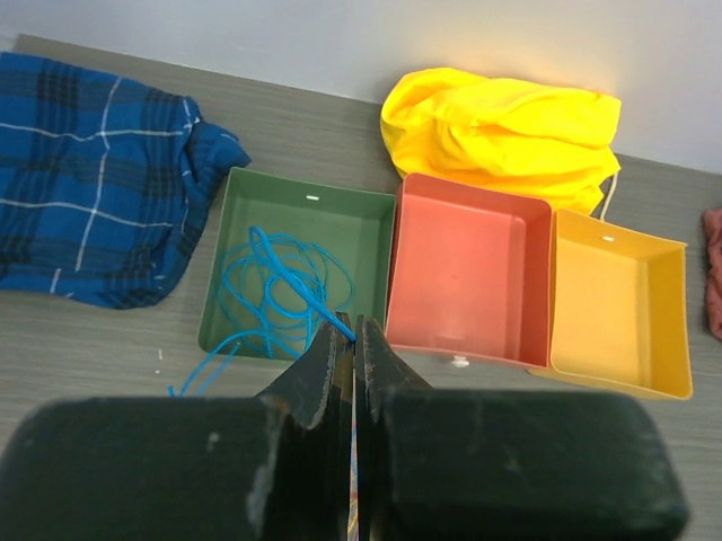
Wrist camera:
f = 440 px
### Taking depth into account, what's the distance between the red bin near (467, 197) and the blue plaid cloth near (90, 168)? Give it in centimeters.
approx. 42.2 cm

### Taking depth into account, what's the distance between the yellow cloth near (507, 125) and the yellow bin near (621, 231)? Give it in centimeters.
approx. 21.2 cm

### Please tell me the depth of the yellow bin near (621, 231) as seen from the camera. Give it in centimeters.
approx. 55.4 cm

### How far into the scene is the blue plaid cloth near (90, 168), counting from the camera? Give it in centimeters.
approx. 46.5 cm

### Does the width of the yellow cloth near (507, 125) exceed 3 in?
yes

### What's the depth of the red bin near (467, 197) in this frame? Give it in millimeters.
approx. 536 mm

